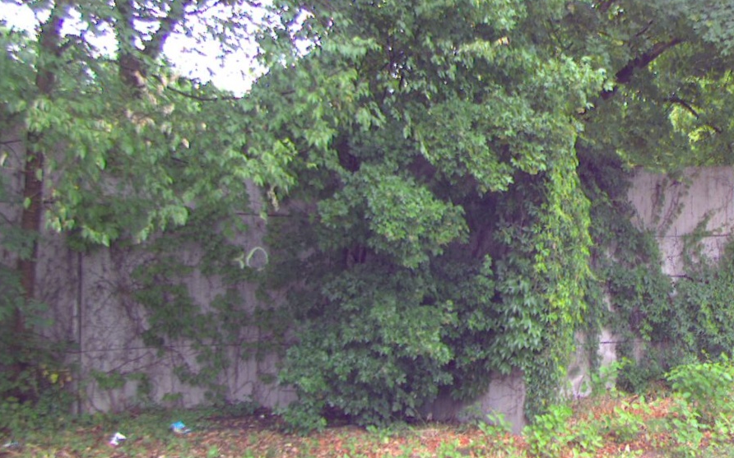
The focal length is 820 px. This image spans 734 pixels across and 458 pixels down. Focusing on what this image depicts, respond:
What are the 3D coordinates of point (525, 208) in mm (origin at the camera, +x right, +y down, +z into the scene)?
(1548, -198, 7894)

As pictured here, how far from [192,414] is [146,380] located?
94 centimetres

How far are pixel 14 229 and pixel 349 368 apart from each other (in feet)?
11.8

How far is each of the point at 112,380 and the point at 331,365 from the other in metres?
2.62

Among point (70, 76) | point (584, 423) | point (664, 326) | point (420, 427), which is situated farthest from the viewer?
point (664, 326)

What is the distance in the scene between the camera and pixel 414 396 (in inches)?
319

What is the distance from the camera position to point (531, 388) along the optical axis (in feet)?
26.0

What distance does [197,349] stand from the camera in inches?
387

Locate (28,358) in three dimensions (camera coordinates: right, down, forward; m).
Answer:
(-3.27, 1.24, 8.50)

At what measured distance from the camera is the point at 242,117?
21.1 feet

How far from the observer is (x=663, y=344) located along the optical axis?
11358mm

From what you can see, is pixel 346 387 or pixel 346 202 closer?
pixel 346 202

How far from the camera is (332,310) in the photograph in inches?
337

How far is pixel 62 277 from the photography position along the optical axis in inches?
359

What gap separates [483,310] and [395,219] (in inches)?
71.4

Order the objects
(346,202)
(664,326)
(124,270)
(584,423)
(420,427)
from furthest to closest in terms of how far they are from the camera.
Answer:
1. (664,326)
2. (124,270)
3. (420,427)
4. (584,423)
5. (346,202)

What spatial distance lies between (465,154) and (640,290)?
17.1 feet

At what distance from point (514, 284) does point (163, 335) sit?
4.18 meters

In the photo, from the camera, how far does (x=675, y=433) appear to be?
7.60 meters

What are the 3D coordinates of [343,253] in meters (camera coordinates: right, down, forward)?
(-0.22, 0.25, 8.57)

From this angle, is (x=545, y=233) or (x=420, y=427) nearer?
(x=545, y=233)

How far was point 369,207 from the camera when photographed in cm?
692

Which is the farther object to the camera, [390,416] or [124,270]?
[124,270]
